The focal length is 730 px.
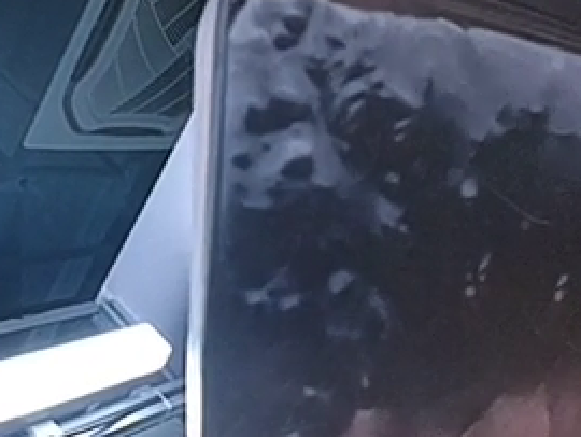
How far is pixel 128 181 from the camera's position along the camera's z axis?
2900 millimetres

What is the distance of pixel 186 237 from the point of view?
0.833m

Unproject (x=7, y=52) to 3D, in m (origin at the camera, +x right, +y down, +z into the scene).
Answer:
(-0.885, -0.524, 2.138)

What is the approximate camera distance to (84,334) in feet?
2.284

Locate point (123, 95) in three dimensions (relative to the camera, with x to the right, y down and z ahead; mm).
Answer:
(-558, -413, 2387)

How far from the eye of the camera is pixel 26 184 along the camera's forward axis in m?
2.538

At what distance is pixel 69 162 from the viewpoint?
2.611m

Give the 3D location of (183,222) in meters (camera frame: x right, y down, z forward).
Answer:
(-0.122, 0.005, 0.834)

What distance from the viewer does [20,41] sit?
2.145 m

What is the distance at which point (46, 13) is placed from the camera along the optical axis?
7.031 feet

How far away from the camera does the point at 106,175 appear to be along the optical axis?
9.163 ft

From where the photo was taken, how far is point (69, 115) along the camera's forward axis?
228.3 cm
